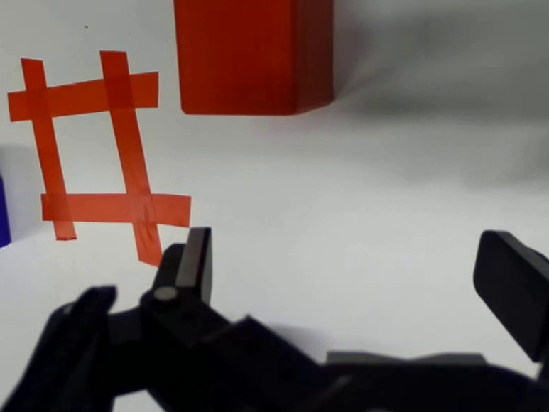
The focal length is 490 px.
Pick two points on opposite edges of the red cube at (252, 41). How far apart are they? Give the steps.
True size ≈ 6.4 cm
Edge pixels: (177, 41), (332, 41)
Apparent size = 332 − 177 = 155 px
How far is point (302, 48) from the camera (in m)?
0.173
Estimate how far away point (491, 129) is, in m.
0.192
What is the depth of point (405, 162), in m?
0.209
